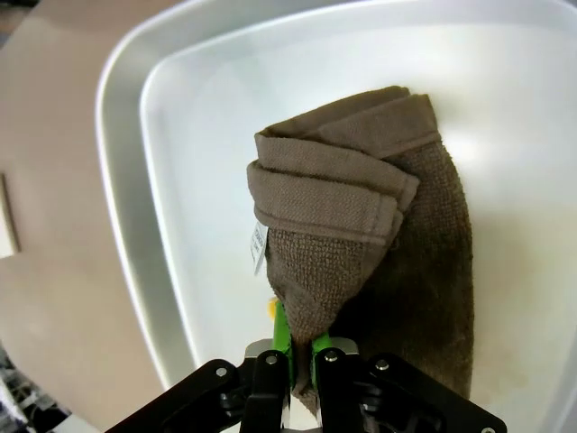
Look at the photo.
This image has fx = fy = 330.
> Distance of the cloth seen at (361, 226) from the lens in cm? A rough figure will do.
approx. 11 centimeters
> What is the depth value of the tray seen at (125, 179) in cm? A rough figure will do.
approx. 18 centimeters
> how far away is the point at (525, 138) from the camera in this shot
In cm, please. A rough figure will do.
approx. 11 centimeters
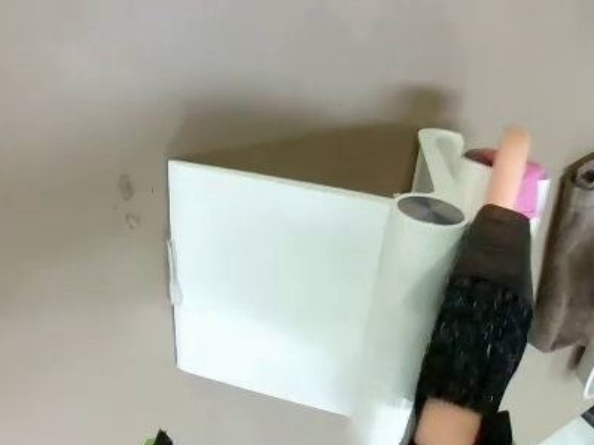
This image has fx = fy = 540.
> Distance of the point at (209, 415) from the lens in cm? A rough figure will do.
approx. 27 centimeters
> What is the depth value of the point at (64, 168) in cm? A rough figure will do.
approx. 18 centimeters
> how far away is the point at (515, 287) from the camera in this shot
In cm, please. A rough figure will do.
approx. 13 centimeters
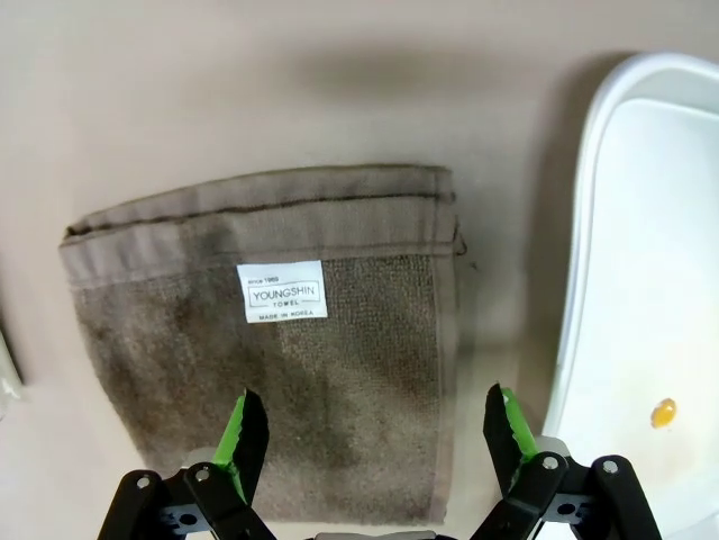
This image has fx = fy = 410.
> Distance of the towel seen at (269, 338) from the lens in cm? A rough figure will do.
approx. 15 centimeters
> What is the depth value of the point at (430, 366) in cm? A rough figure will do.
approx. 16 centimeters
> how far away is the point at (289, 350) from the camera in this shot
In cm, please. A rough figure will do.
approx. 16 centimeters
